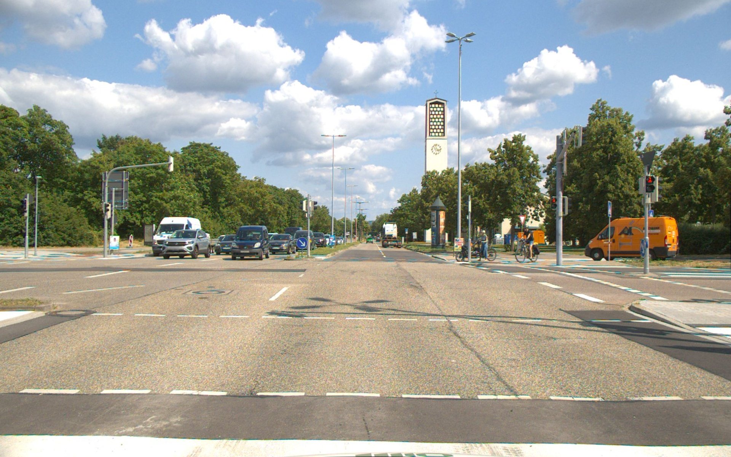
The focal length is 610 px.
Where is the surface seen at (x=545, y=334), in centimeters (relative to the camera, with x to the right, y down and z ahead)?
(252, 152, 890)

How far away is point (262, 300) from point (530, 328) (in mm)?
5582

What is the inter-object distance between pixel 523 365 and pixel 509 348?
75 centimetres

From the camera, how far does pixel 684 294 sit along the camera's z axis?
1417 centimetres

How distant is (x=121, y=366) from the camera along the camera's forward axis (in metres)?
6.58

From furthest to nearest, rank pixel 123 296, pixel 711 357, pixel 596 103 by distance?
pixel 596 103 → pixel 123 296 → pixel 711 357

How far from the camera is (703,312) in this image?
10.9 m

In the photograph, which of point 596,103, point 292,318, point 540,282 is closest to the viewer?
point 292,318

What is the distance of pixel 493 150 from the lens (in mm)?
54582

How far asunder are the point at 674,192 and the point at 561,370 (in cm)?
4938

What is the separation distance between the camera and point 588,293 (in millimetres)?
14296

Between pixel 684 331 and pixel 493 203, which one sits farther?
pixel 493 203

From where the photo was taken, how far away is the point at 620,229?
36013 mm

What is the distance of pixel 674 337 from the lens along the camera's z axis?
8808mm

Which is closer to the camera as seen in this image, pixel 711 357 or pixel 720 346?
pixel 711 357

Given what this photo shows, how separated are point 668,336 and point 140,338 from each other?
24.2ft

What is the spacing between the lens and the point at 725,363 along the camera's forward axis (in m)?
7.18

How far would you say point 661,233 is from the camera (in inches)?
1355

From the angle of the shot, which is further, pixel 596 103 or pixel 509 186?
pixel 596 103

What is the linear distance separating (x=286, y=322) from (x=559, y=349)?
13.6 feet

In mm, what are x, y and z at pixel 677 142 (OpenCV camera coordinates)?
(29352, -7539, 59064)

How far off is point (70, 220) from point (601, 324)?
55553mm

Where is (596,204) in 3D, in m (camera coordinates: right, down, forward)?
(20.02, -1.69, 54.64)
